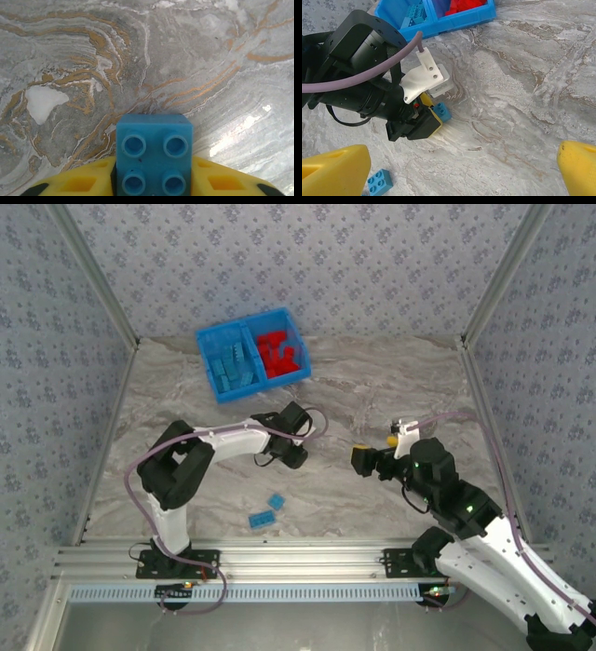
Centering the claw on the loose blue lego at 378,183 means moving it 0.140 metres to the left and 0.228 metres down.
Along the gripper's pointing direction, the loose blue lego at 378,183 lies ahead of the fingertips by 0.150 metres.
